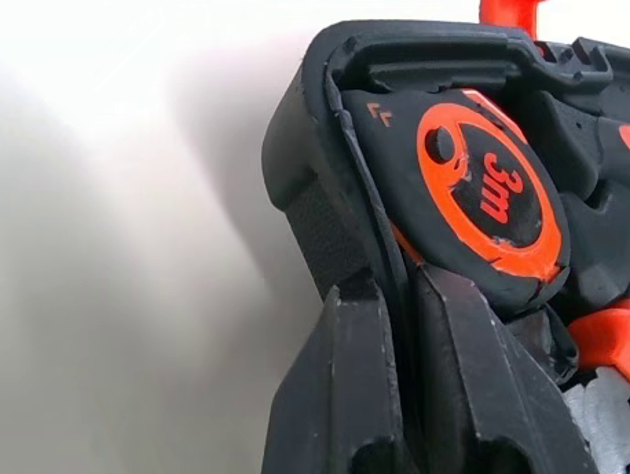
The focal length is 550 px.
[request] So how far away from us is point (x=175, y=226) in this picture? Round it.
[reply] around 0.13m
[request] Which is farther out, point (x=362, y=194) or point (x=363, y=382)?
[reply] point (x=362, y=194)
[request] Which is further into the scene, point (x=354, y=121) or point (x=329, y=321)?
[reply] point (x=354, y=121)
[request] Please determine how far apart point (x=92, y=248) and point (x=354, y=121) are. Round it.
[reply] around 0.06m
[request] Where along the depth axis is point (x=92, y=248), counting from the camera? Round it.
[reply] around 0.12m
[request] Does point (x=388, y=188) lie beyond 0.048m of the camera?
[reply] yes
